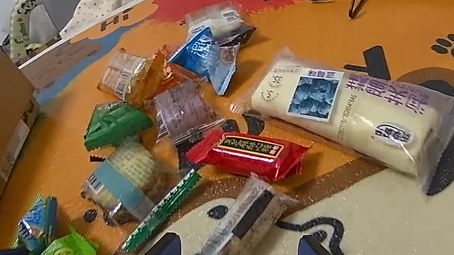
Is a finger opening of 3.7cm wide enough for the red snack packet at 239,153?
Yes.
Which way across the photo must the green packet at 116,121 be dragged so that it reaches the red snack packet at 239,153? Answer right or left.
Right.
